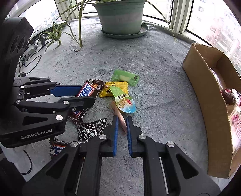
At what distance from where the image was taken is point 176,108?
0.428 ft

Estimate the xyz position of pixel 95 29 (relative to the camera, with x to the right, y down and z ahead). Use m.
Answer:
(-0.099, -0.260, 0.286)

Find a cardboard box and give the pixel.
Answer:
[210,96]

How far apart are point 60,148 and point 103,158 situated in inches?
2.55

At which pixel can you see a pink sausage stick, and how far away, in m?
(121, 120), 0.118 m

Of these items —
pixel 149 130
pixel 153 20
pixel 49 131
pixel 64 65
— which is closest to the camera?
pixel 49 131

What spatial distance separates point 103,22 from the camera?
19.6 cm

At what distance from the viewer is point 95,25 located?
308 mm

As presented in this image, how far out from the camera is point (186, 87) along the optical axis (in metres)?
0.145

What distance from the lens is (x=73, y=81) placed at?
17.3cm

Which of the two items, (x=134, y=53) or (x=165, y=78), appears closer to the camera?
(x=165, y=78)

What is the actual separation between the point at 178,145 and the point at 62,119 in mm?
152

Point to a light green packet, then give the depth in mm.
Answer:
[125, 77], 161 mm

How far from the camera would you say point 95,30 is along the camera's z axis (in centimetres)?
27.7

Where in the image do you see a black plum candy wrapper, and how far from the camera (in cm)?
(92,129), 12.0 cm

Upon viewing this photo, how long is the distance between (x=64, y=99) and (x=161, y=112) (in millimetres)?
134

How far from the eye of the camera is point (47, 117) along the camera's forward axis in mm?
62

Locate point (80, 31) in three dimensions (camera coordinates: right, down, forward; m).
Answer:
(-0.089, -0.140, 0.155)

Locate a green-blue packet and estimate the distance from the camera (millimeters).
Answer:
[124, 101], 127 millimeters

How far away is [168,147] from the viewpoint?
2.42 inches

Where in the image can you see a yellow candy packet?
(107, 89)

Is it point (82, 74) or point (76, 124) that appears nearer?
point (76, 124)
